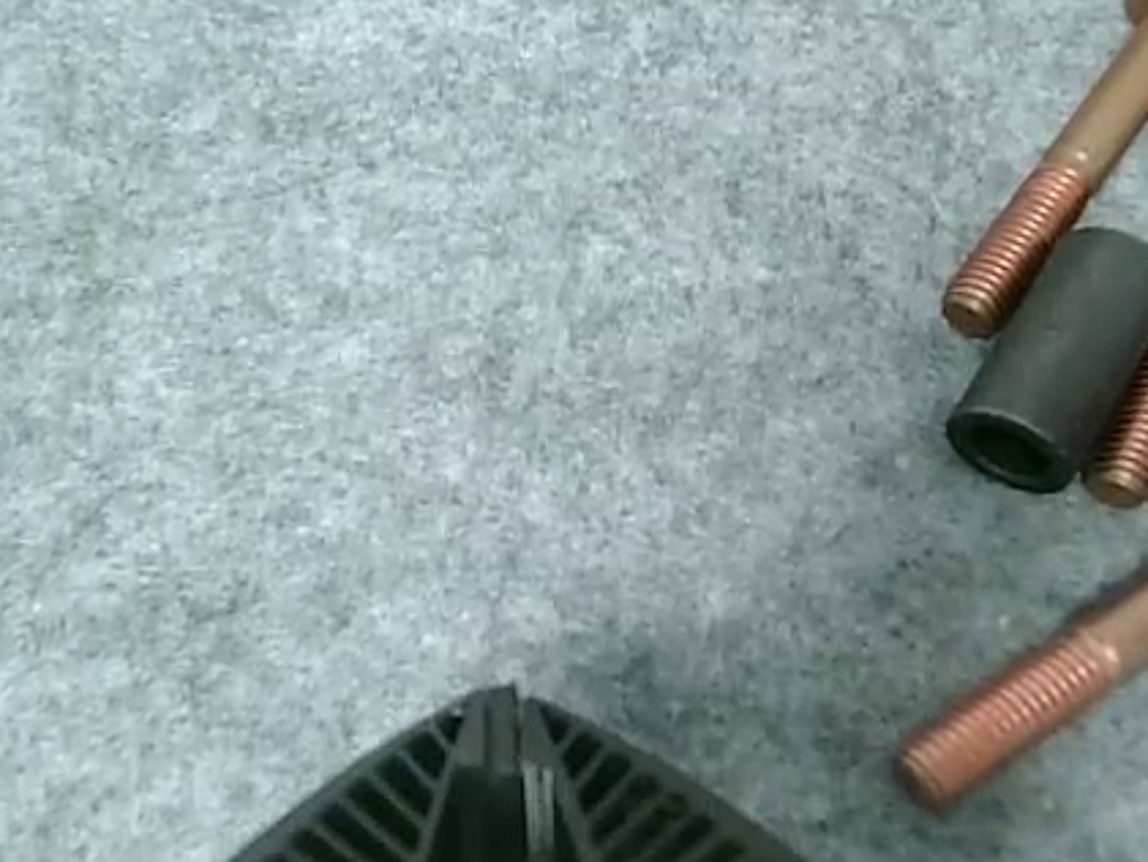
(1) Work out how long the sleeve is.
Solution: 3.7 cm
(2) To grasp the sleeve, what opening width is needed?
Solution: 1.8 cm
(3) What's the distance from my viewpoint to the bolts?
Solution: 15.4 cm
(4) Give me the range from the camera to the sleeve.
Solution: 16.1 cm
